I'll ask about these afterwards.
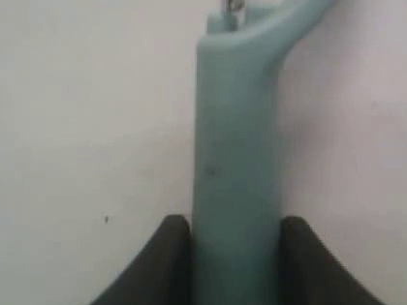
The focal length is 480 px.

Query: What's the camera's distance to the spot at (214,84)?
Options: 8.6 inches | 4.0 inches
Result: 4.0 inches
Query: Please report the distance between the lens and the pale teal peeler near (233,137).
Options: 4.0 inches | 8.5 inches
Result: 4.0 inches
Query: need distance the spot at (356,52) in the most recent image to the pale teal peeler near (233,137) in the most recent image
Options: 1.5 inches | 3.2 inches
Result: 1.5 inches
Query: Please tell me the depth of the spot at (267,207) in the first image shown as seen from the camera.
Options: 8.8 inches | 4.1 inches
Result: 4.1 inches
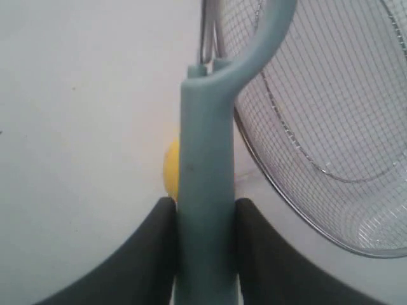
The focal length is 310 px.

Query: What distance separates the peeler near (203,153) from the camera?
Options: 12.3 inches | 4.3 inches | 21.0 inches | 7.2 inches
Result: 4.3 inches
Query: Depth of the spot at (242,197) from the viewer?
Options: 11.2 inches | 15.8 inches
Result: 11.2 inches
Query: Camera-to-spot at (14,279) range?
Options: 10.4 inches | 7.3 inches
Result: 10.4 inches
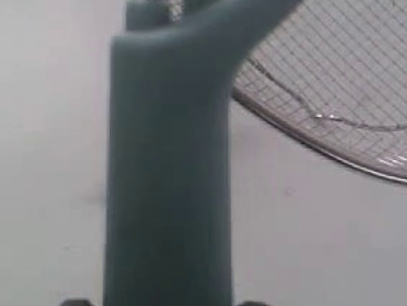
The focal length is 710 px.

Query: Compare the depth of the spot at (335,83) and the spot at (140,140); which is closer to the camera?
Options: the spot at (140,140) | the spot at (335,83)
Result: the spot at (140,140)
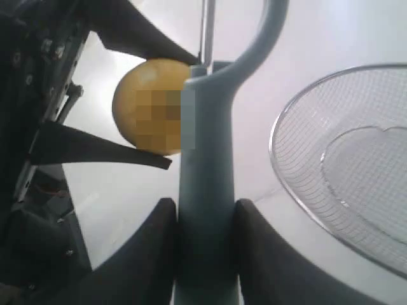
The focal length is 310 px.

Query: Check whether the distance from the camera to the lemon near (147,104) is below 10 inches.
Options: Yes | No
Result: Yes
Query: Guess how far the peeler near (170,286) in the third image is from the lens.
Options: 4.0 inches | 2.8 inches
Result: 4.0 inches
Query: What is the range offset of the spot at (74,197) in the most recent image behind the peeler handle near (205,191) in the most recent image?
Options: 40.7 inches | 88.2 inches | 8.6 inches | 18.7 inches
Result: 18.7 inches
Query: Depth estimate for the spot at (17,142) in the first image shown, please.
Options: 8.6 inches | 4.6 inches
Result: 4.6 inches
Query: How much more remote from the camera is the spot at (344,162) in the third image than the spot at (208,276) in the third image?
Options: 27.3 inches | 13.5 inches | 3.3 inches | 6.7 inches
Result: 6.7 inches
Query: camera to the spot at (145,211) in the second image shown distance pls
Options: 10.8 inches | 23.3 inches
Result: 10.8 inches
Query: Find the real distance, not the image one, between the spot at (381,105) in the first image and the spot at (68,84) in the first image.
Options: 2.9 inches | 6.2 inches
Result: 2.9 inches
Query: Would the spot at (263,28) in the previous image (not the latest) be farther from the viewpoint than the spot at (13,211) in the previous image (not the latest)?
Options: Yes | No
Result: No
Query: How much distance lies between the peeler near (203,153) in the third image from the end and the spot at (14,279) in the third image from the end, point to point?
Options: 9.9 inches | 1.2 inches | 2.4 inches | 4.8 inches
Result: 9.9 inches
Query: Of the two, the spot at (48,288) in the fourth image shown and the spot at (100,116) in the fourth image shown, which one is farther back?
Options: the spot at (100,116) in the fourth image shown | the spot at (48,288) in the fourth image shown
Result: the spot at (100,116) in the fourth image shown
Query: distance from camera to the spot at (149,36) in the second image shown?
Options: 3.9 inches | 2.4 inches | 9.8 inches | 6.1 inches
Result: 9.8 inches
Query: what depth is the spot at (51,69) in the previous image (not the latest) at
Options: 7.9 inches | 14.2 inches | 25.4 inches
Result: 14.2 inches
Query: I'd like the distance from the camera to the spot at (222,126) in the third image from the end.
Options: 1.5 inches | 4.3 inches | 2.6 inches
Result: 4.3 inches
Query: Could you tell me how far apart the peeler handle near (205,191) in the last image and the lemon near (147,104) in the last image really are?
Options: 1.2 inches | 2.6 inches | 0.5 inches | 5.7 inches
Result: 2.6 inches
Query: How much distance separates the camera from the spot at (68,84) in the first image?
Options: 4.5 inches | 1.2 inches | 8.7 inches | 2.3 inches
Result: 4.5 inches
